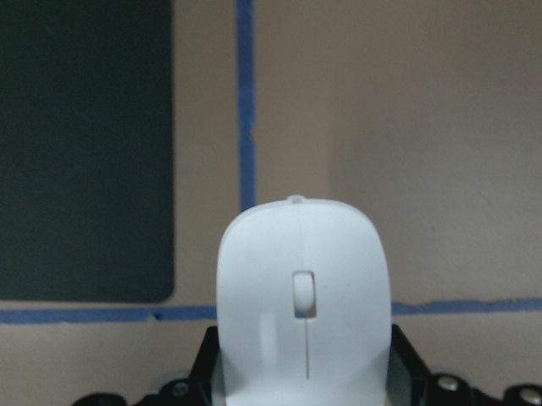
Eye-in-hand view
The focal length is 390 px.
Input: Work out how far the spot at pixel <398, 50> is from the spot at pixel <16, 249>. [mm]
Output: 258
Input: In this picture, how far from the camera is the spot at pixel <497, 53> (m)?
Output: 0.24
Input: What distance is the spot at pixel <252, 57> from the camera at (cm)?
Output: 23
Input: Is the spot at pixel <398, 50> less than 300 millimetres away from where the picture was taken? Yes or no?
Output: yes
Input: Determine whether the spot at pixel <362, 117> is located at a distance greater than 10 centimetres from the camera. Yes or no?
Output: yes
